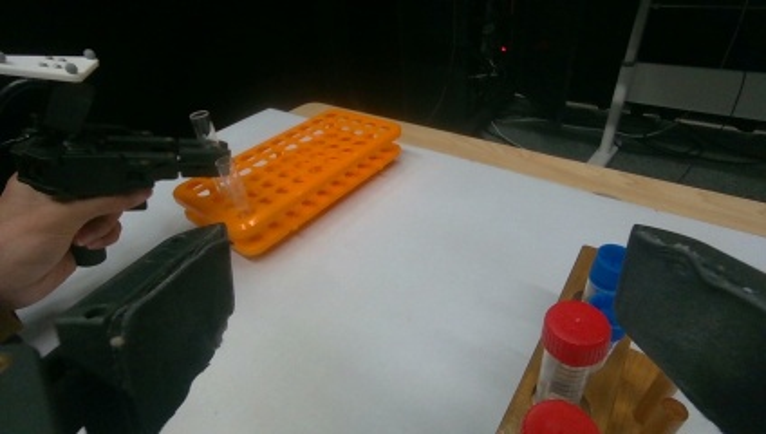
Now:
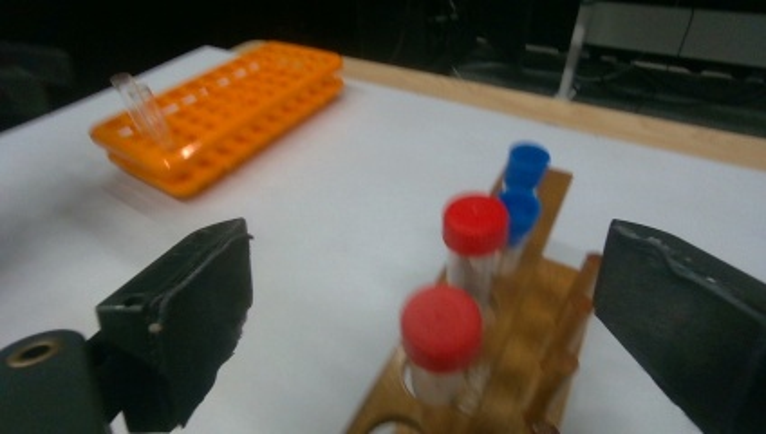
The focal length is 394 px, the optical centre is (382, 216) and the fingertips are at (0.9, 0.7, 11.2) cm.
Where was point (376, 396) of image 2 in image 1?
out of view
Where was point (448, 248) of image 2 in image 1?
[550, 353]
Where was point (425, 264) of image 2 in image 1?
[492, 339]
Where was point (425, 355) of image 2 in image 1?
out of view
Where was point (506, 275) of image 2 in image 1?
[596, 373]
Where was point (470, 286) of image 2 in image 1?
[567, 388]
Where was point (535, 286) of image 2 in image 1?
[623, 382]
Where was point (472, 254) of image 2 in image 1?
[577, 364]
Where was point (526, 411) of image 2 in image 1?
out of view
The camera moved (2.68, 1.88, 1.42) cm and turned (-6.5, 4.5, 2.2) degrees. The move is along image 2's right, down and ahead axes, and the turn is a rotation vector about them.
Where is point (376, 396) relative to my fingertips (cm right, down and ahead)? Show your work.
In image 1: out of view, so can't triangulate
Estimated depth ≈ 13.1 cm
Right of the camera = (x − centre x) × depth ÷ focal length = (376 − 382) × 13.1 ÷ 394 = -0.2 cm
Down from the camera = (y − centre y) × depth ÷ focal length = (396 − 216) × 13.1 ÷ 394 = 6.0 cm
From the fingertips = (right, down, depth) − fingertips = (-0.2, 6.0, 13.1) − (0.9, 0.7, 11.2) = (-1.1, 5.3, 1.9) cm
If I closed now, would that point be between the fingertips? no
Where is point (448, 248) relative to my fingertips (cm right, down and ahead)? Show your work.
In image 1: (550, 353)
Lens distortion: small
With the camera's turn undone = (550, 353) rotated by (6.5, -4.5, -2.2) degrees = (514, 296)
Parallax in x = 514 − 448 = 66 px
Pixels from centre = 514 − 382 = 132 px
Depth = (focal length × move right − pixels from centre × move ahead) ÷ parallax = (394 × 2.68 − 132 × 1.42) ÷ 66 = (1055.92 − 187.44) ÷ 66 = 868.48 ÷ 66 = 13.2 cm
Right of the camera = (x − centre x) × depth ÷ focal length = (448 − 382) × 13.2 ÷ 394 = 2.2 cm
Down from the camera = (y − centre y) × depth ÷ focal length = (248 − 216) × 13.2 ÷ 394 = 1.1 cm
From the fingertips = (right, down, depth) − fingertips = (2.2, 1.1, 13.2) − (0.9, 0.7, 11.2) = (1.3, 0.4, 2.0) cm
If I closed now, would that point be between the fingertips? no
